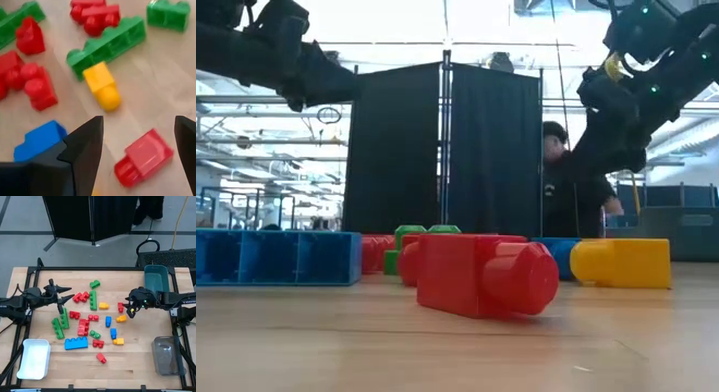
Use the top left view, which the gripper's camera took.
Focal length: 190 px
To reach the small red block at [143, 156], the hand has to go right.
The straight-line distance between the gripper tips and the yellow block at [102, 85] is 13 centimeters.
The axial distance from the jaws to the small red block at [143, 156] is 5 centimeters.
